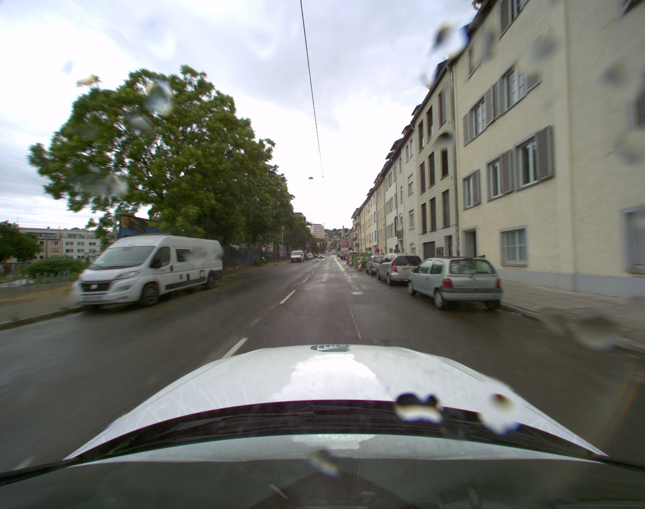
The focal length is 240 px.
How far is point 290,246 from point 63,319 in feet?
177

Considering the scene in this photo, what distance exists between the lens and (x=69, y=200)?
14.3 m

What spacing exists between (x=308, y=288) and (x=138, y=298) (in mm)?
6032

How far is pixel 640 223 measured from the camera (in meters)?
6.08

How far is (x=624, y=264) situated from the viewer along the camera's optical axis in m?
6.34

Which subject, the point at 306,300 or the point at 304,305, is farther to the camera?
the point at 306,300

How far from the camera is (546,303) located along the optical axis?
6438 millimetres

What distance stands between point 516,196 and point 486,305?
19.6 feet

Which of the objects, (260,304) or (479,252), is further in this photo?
(479,252)

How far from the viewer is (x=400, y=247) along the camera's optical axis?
2755 cm

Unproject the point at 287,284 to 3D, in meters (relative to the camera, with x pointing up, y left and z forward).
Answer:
(-1.60, 2.00, 12.30)

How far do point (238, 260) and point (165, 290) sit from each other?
19.3 metres

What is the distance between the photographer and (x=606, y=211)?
6.72 m

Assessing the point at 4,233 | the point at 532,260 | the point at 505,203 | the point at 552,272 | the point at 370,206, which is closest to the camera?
the point at 552,272

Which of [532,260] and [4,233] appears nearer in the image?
[532,260]

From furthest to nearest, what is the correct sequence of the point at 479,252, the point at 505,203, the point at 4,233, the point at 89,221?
the point at 4,233 → the point at 89,221 → the point at 479,252 → the point at 505,203

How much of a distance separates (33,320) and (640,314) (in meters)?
14.5

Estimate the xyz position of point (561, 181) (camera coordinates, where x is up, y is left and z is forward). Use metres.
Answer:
(2.34, -7.70, 7.94)

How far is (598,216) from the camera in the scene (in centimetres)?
693

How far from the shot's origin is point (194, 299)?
355 inches

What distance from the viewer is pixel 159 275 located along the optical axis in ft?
27.5

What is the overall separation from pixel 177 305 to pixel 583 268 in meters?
12.9

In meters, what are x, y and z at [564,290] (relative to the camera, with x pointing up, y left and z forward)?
(-1.18, -7.63, 7.76)
